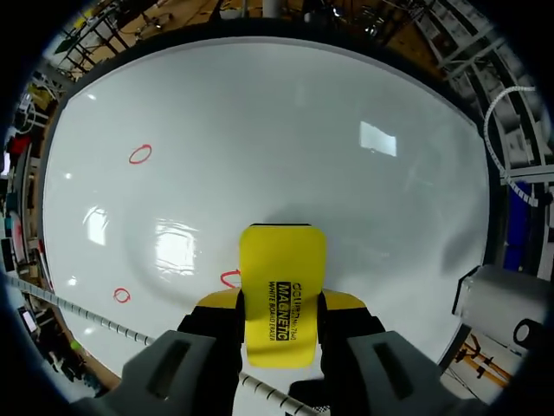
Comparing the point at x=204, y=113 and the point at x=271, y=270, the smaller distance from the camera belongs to the point at x=271, y=270.
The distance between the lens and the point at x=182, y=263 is 0.138 m.
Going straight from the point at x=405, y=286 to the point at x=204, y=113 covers 0.260 m.
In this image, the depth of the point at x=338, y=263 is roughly 0.144 m.
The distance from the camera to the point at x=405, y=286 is 0.148 m.
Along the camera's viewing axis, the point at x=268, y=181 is 0.140 m out.
